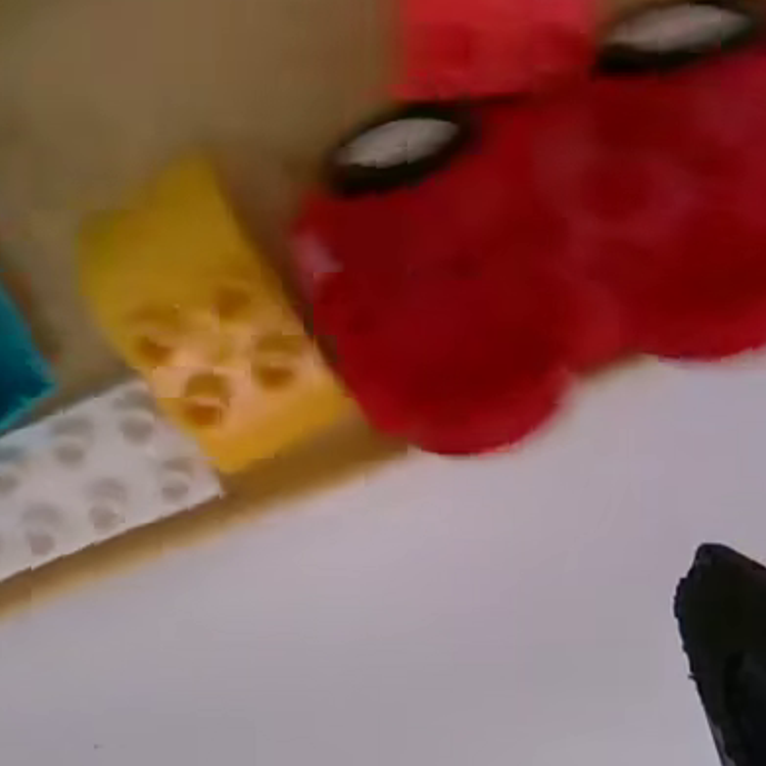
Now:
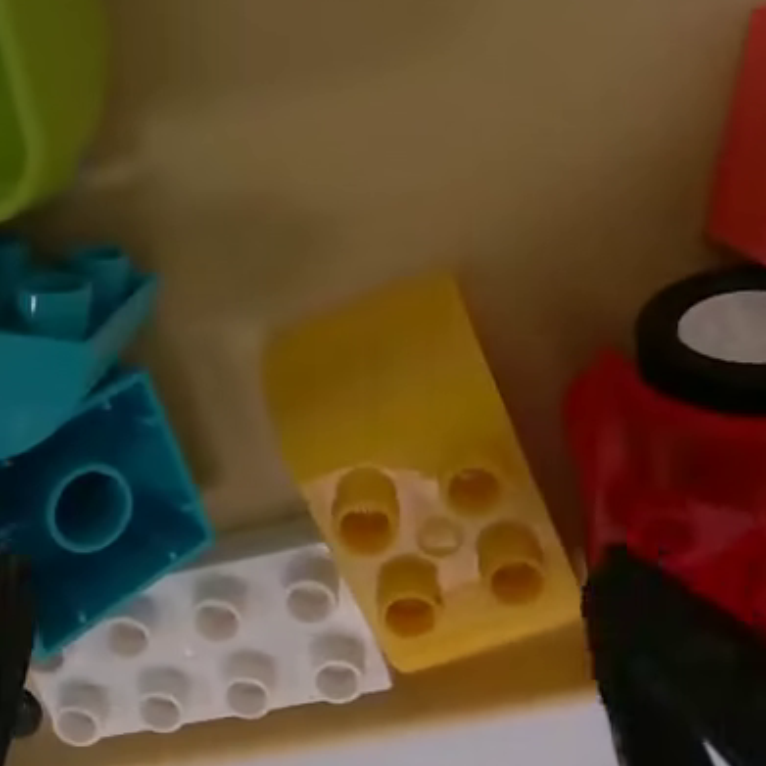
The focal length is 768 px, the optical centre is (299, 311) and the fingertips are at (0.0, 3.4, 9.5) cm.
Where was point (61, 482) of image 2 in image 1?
out of view
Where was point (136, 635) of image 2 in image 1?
[8, 483]
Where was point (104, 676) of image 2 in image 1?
out of view
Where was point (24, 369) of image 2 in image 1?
out of view
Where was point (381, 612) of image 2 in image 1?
[190, 421]
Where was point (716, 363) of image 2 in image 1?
[373, 169]
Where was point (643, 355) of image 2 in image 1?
[331, 177]
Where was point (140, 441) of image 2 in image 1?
out of view
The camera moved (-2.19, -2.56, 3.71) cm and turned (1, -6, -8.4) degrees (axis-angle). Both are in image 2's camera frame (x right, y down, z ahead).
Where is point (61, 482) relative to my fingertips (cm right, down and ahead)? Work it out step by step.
Same point in image 1: out of view, so can't triangulate
Depth: about 11.4 cm
Right of the camera = (x - centre x) * depth / focal length = (61 - 299) * 11.4 / 768 = -3.5 cm
Down from the camera = (y - centre y) * depth / focal length = (482 - 311) * 11.4 / 768 = 2.5 cm
From the fingertips = (right, down, depth) - fingertips = (-3.5, 2.5, 11.4) - (0.0, 3.4, 9.5) = (-3.5, -0.9, 1.9) cm
Between the fingers? no
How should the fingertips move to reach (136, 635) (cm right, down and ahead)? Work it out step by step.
Same point in image 1: (8, 483)
Lens distortion: small
With the camera's turn undone = (8, 483) rotated by (-1, 6, 8.4) degrees = (74, 454)
Shift in y = 454 - 635 = -181 px
Pixels from centre = 454 - 311 = 143 px
Depth = (focal length * move down - pixels from centre * move ahead) / shift = (768 * (-2.56) - 143 * 3.71) / (-181) = (-1966.08 - 530.53) / (-181) = -2496.61 / (-181) = 13.8 cm
Right of the camera = (x - centre x) * depth / focal length = (136 - 299) * 13.8 / 768 = -2.9 cm
Down from the camera = (y - centre y) * depth / focal length = (635 - 311) * 13.8 / 768 = 5.8 cm
From the fingertips = (right, down, depth) - fingertips = (-2.9, 5.8, 13.8) - (0.0, 3.4, 9.5) = (-2.9, 2.4, 4.3) cm
Between the fingers? no
